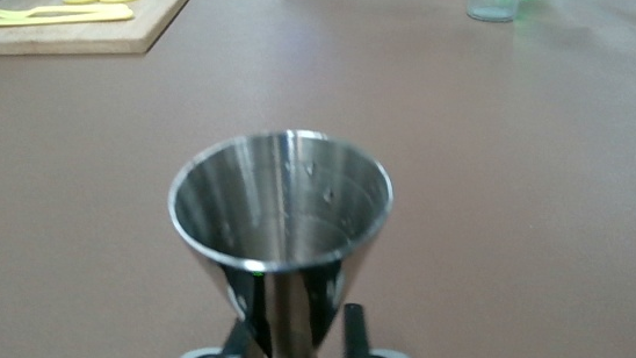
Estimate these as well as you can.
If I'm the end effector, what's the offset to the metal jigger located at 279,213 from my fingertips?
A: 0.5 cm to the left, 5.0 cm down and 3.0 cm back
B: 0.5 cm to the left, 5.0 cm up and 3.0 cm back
B
